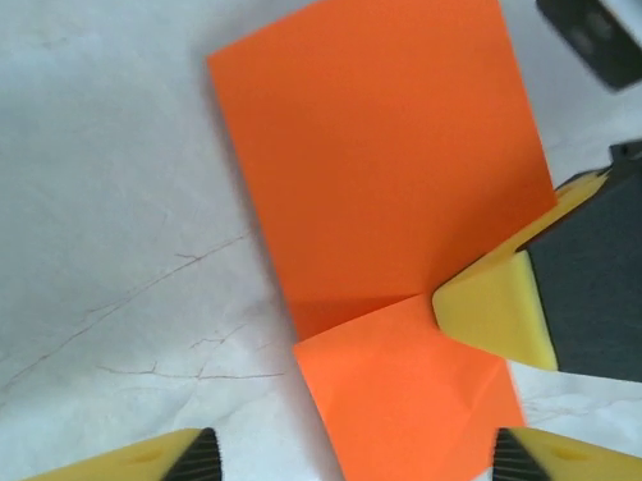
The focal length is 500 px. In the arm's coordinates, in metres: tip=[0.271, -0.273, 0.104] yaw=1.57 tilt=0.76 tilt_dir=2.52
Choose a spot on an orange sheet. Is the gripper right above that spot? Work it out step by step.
Orange sheet: pixel (376, 109)
Where the gripper would land: (225, 400)
Gap right in the image ≈ 0.034 m
Gap up in the image ≈ 0.093 m
Image right, in the arm's axes = (cos(yaw), sin(yaw)) = (cos(1.57), sin(1.57)) = (0.001, 1.000)
Image up, in the arm's axes = (-sin(yaw), cos(yaw)) = (-1.000, 0.001)
Move = gap right × image right + gap up × image up = 0.034 × (0.001, 1.000) + 0.093 × (-1.000, 0.001) = (-0.093, 0.034) m
Goal = tip + move = (0.271, -0.273) + (-0.093, 0.034) = (0.178, -0.239) m
Distance to move = √((-0.093)² + 0.034²) = 0.099 m
Lined up (within 0.02 m)? 0.099 ≥ 0.02, so no
